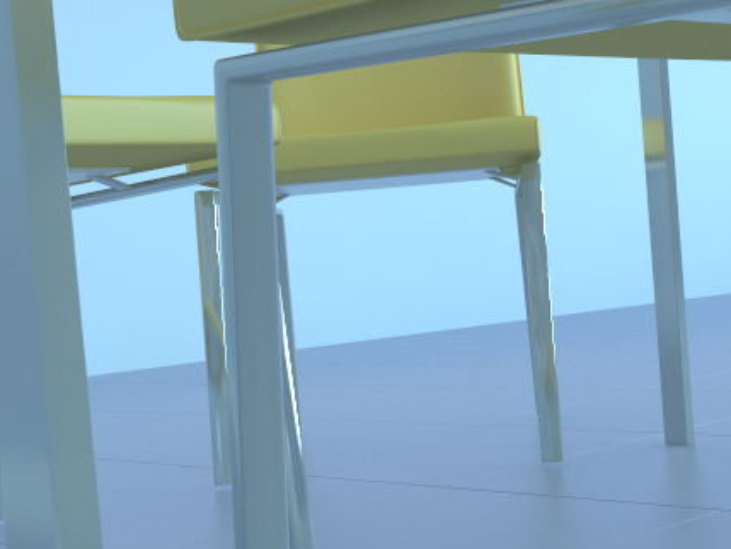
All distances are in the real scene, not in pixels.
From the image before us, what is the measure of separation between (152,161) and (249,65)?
0.68 meters

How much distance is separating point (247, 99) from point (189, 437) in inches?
64.0

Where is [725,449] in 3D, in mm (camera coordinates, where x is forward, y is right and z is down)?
(1638, 395, 192)

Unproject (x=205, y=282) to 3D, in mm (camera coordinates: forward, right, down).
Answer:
(1676, -176, 9)

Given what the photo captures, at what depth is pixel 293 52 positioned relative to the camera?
578 millimetres

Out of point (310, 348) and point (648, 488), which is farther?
point (310, 348)

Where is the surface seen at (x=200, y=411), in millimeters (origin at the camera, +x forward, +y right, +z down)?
(2579, -280, 234)

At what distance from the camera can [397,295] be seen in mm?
4358

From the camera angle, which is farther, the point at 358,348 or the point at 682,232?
the point at 682,232

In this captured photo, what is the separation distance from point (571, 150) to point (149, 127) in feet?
12.4

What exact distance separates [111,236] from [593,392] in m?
1.77

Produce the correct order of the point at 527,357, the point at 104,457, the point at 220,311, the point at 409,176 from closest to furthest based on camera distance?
the point at 220,311
the point at 409,176
the point at 104,457
the point at 527,357

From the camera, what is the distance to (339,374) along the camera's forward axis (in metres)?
3.14

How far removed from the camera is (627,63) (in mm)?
5024

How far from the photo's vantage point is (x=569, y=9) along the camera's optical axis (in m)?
0.47

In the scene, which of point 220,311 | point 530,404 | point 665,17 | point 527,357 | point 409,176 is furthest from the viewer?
point 527,357

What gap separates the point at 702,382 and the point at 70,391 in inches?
79.0

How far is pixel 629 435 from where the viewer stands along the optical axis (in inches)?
71.5

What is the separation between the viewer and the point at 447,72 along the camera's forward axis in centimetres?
202

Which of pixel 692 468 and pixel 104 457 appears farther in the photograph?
pixel 104 457

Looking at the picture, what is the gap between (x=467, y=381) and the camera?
273 cm

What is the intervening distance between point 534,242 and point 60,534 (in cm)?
122

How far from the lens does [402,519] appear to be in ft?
4.53
